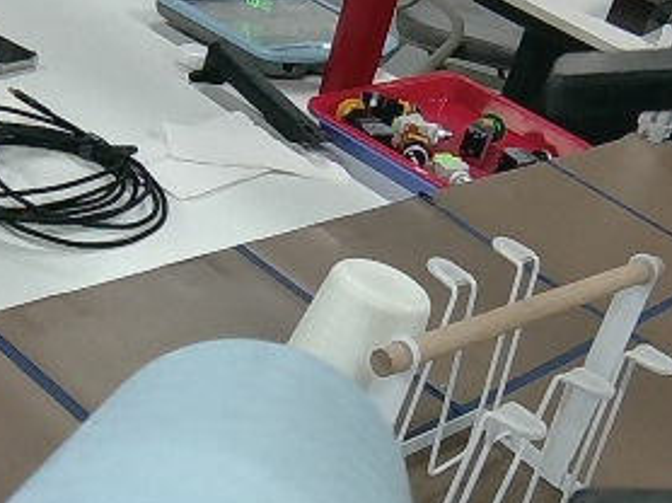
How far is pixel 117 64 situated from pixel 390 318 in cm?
86.2

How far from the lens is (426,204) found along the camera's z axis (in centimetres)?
106.3

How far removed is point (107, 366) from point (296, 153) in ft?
1.89

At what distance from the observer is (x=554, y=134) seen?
1433mm

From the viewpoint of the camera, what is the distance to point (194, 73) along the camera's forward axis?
1362 millimetres

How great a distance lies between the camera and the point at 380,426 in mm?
188

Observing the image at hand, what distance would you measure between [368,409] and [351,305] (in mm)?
384

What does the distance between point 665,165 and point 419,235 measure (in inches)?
18.15

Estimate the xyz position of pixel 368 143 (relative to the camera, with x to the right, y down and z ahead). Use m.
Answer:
(0.037, -0.120, 1.264)

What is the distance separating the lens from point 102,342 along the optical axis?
0.75m

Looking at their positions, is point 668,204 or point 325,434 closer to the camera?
point 325,434

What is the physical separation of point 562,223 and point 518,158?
24.5cm

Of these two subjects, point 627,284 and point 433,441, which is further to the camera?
point 433,441

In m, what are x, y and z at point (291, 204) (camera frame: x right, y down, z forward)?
(-0.046, -0.048, 1.154)

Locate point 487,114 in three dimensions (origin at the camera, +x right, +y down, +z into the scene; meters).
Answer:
(0.190, -0.172, 1.419)

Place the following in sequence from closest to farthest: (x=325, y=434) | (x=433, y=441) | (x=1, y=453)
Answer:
(x=325, y=434)
(x=1, y=453)
(x=433, y=441)

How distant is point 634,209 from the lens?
1.19m

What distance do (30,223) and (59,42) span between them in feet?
1.40

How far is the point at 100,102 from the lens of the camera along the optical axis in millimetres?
1237

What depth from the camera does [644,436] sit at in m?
0.82

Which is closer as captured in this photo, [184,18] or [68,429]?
[68,429]

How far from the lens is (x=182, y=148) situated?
3.901 ft

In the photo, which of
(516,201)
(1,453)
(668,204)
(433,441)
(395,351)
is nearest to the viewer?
(395,351)
